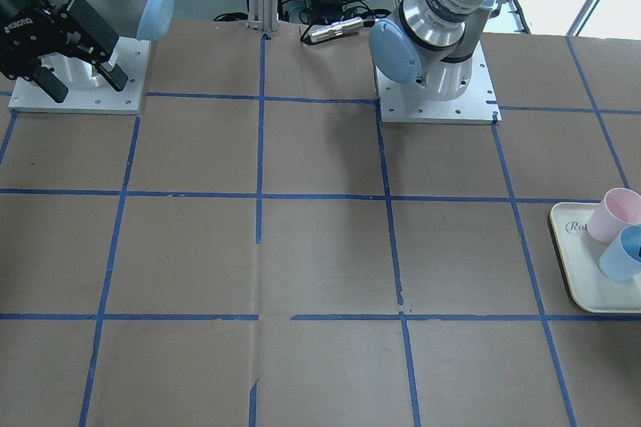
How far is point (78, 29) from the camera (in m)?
0.486
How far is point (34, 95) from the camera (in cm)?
104.5
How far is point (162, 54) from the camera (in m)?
1.146
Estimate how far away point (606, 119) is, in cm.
110.1
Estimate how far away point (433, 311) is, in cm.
87.1
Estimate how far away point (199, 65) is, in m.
1.138
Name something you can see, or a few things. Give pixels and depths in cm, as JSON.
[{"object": "pink plastic cup", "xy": [620, 208], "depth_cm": 93.4}, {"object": "silver metal cylinder connector", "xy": [351, 26], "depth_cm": 119.9}]
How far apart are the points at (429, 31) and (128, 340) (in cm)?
69.1
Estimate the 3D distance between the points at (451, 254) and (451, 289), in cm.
6.8
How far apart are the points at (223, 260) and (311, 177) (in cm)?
23.8
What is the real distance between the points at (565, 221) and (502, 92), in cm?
33.2
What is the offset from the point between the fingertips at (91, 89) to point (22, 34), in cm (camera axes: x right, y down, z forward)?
-3.9, -3.3, -7.0
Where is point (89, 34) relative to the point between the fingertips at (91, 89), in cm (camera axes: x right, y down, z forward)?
3.4, -2.5, -9.0
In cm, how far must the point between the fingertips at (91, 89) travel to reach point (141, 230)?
37.9
